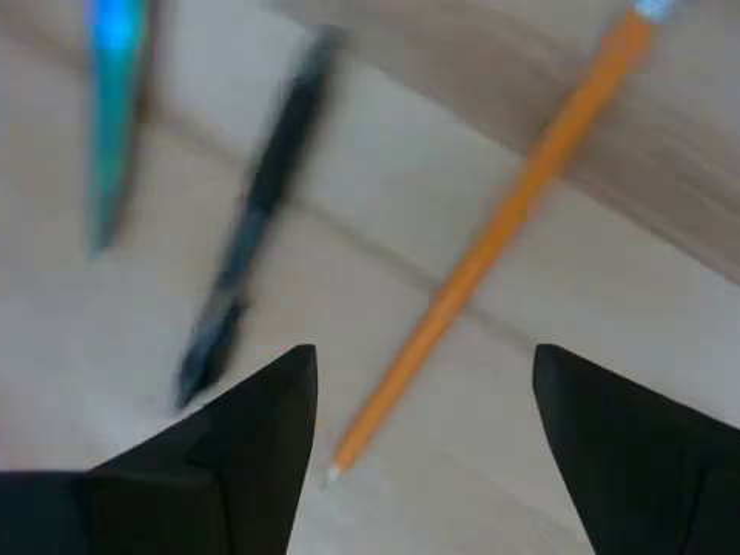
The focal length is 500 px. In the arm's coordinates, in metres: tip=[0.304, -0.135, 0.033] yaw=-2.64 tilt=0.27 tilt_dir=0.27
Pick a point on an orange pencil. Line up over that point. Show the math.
Orange pencil: pixel (486, 245)
Going straight down, the gripper lands at: (453, 309)
Offset right in the image ≈ 0.008 m
Offset up in the image ≈ 0.019 m
Image right, in the arm's axes = (cos(yaw), sin(yaw)) = (cos(-2.64), sin(-2.64)) = (-0.877, -0.481)
Image up, in the arm's axes = (-sin(yaw), cos(yaw)) = (0.481, -0.877)
Move = offset right × image right + offset up × image up = 0.008 × (-0.877, -0.481) + 0.019 × (0.481, -0.877) = (0.002, -0.021) m
Goal = tip + move = (0.304, -0.135) + (0.002, -0.021) = (0.306, -0.156) m
Distance to move = √(0.002² + (-0.021)²) = 0.021 m
Lined up before moving (within 0.02 m)? 0.021 ≥ 0.02, so no
